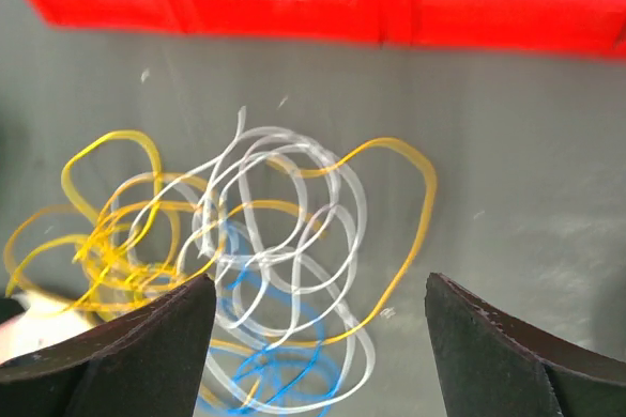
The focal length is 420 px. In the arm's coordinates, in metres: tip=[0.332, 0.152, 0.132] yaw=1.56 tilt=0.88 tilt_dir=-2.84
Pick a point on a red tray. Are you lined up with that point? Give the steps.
Red tray: pixel (585, 10)
Where the gripper would land if lowered vertically: (387, 249)
Gap right in the picture ≈ 0.093 m
Gap up in the picture ≈ 0.110 m
Picture right, in the arm's axes = (cos(yaw), sin(yaw)) = (cos(1.56), sin(1.56)) = (0.011, 1.000)
Picture up, in the arm's axes = (-sin(yaw), cos(yaw)) = (-1.000, 0.011)
Move = gap right · picture right + gap up · picture up = 0.093 · (0.011, 1.000) + 0.110 · (-1.000, 0.011) = (-0.109, 0.094) m
Target = tip + move = (0.332, 0.152) + (-0.109, 0.094) = (0.223, 0.246) m
Length of the move = √((-0.109)² + 0.094²) = 0.144 m
Lined up (within 0.02 m)? 0.144 ≥ 0.02, so no
